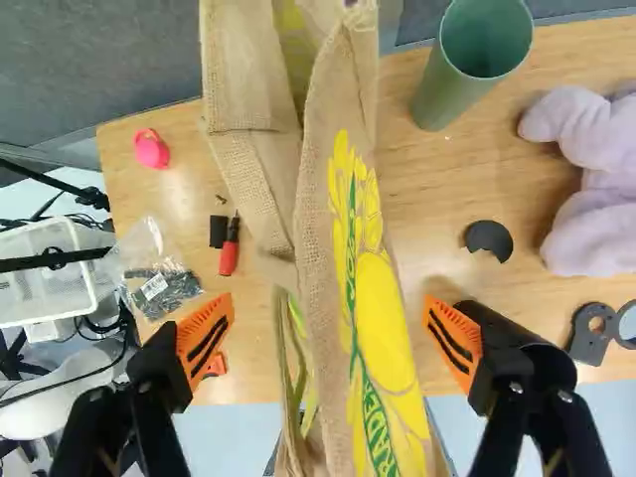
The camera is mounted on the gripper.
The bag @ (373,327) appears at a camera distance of 0.252 m.
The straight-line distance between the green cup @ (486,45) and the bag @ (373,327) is 0.340 m.
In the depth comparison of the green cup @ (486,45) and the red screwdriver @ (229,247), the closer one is the green cup.
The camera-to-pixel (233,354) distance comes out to 0.484 m.
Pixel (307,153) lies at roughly 0.114 m from the camera.
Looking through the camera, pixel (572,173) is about 0.365 m away.
